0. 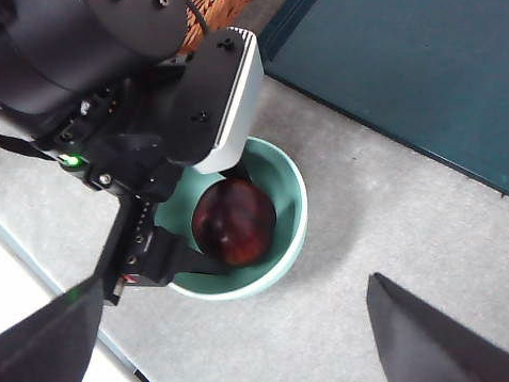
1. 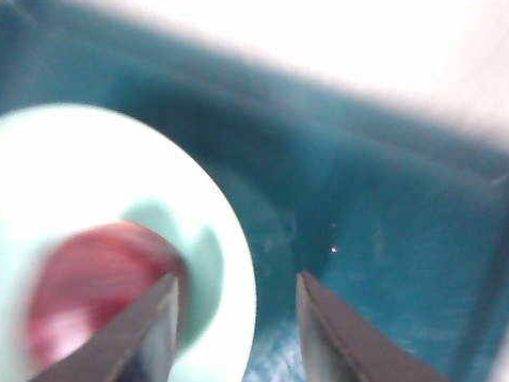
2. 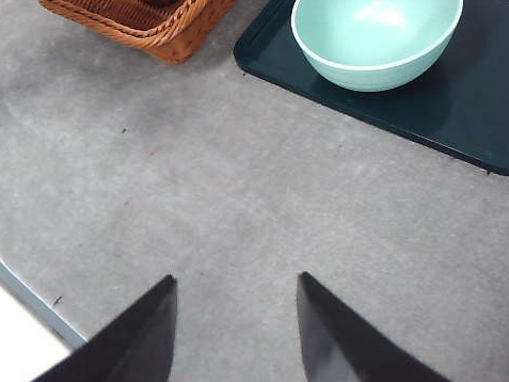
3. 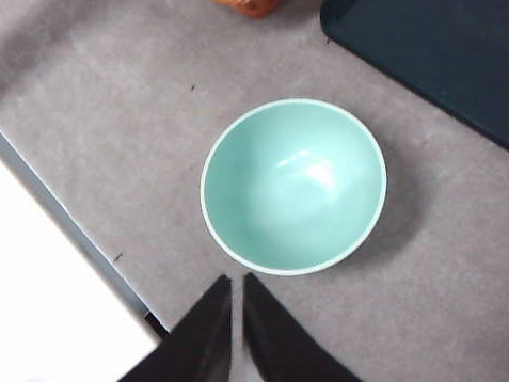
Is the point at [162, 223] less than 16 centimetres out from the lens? no
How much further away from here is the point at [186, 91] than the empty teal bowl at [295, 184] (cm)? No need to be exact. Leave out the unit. 6
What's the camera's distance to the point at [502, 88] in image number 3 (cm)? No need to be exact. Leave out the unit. 35
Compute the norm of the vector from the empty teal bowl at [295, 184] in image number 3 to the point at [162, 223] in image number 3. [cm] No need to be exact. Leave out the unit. 11
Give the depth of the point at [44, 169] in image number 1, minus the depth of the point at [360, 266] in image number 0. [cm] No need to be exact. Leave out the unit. -17
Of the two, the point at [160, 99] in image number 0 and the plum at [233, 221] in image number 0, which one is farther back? plum at [233, 221] in image number 0
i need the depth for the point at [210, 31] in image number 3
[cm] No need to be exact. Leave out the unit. 44
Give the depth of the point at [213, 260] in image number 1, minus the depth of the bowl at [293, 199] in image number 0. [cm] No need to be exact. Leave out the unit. -15
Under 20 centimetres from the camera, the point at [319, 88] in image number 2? no
